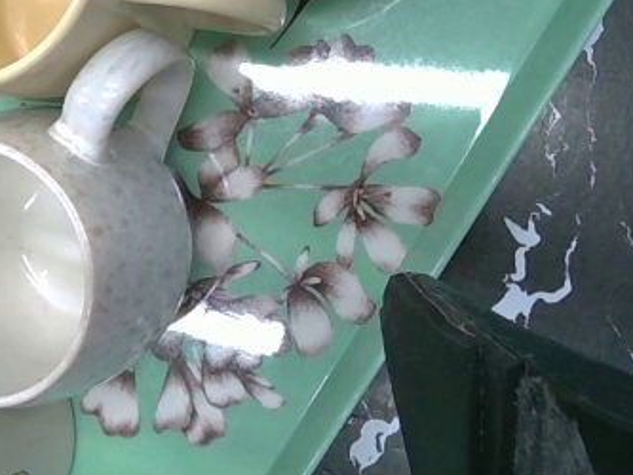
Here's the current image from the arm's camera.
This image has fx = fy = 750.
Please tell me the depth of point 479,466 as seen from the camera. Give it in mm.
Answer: 108 mm
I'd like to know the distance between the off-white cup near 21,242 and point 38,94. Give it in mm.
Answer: 88 mm
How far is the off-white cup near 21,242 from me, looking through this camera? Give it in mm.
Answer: 275 mm
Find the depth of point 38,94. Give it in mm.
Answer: 206 mm
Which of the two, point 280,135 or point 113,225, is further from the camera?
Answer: Point 280,135
